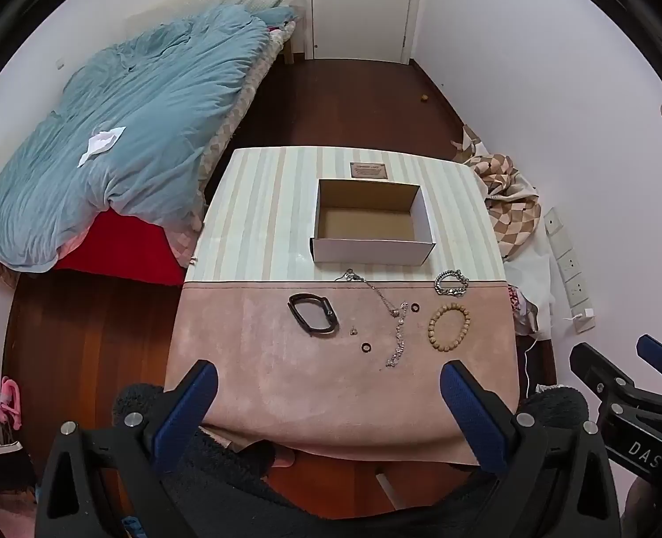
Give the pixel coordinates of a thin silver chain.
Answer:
(385, 299)

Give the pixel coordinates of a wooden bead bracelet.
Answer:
(449,326)

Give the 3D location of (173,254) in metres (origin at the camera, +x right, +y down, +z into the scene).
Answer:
(-0.383, -0.038, 0.580)

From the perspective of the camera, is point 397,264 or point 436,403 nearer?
point 436,403

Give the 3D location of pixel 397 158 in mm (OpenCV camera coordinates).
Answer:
(149, -250, 564)

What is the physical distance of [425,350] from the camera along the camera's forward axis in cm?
37.3

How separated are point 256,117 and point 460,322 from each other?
1547 millimetres

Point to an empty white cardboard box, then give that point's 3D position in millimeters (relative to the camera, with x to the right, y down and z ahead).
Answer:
[371,247], at (59, -31, 392)

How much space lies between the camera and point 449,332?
386 mm

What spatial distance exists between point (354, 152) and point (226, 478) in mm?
644

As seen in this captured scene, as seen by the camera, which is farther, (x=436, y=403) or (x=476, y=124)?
(x=476, y=124)

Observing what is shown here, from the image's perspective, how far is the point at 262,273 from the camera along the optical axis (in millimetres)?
426

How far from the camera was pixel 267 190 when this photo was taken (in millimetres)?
510

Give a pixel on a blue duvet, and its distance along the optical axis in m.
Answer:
(126, 129), 0.391 m

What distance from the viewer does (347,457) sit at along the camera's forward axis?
0.340 m

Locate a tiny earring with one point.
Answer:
(352, 331)

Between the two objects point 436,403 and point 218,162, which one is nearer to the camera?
point 436,403

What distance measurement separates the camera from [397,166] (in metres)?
0.550

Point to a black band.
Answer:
[313, 313]

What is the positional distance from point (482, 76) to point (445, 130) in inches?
17.76

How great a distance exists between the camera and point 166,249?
561mm

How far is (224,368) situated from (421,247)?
340 millimetres

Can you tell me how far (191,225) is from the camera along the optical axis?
1.752ft
